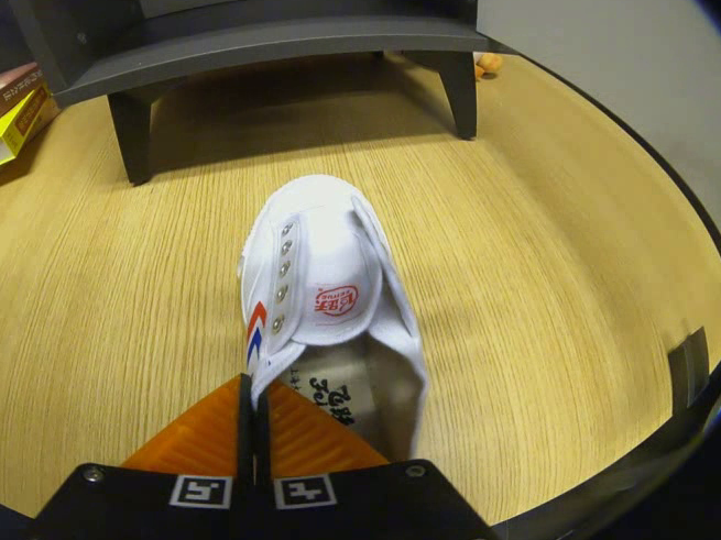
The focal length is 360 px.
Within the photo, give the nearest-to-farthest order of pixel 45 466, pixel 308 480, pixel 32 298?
pixel 308 480 → pixel 45 466 → pixel 32 298

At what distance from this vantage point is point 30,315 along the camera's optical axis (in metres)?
0.182

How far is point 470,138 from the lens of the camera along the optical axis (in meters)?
0.331

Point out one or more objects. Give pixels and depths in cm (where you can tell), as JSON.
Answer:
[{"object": "white canvas shoe", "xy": [329, 265]}, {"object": "wooden floor", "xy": [70, 287], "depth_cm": 20.1}, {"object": "grey shoe cabinet", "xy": [258, 34], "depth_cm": 20.0}]

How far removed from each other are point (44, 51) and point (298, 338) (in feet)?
0.854

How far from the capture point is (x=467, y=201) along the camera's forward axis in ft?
0.922

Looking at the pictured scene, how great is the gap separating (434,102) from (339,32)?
0.656ft

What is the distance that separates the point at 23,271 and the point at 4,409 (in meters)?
0.140

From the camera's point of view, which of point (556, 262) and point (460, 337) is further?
point (556, 262)

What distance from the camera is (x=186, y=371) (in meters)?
0.183

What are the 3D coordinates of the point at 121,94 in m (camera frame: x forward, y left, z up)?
(0.202, 0.177, 0.158)

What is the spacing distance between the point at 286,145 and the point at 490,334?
24.8cm

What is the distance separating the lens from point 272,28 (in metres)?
0.212

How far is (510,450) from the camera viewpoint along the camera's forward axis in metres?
0.174

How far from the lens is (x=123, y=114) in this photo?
0.218 metres

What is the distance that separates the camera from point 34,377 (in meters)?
0.157

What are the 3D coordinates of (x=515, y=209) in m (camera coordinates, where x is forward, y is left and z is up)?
(0.281, -0.134, 0.053)

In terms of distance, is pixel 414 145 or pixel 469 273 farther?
pixel 414 145
